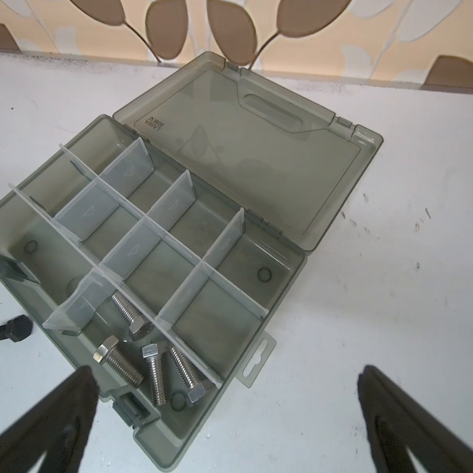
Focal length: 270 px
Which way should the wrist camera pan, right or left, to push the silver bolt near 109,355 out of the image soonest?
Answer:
Right
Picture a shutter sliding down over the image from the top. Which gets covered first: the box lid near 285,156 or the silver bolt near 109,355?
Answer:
The box lid
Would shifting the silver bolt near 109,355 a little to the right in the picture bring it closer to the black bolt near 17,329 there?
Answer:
No
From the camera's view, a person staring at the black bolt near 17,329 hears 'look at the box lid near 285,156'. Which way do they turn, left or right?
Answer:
Right
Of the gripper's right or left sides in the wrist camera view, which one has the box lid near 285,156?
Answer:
Right
